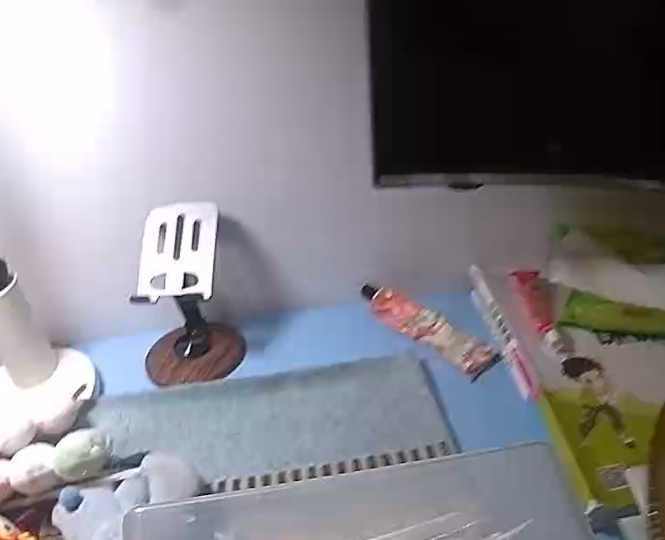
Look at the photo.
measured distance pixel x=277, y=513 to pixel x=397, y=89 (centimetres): 29
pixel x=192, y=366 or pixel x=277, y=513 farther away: pixel x=192, y=366
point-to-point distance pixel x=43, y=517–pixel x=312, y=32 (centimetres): 41
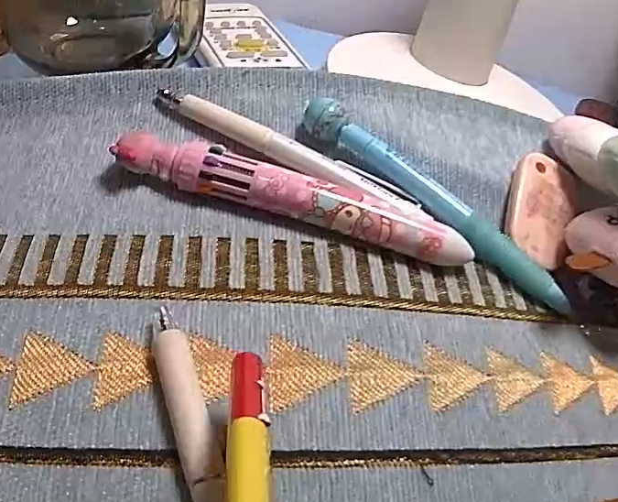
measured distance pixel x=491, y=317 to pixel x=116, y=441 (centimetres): 14
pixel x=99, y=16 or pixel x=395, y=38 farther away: pixel x=395, y=38
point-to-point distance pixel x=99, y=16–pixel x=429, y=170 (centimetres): 16
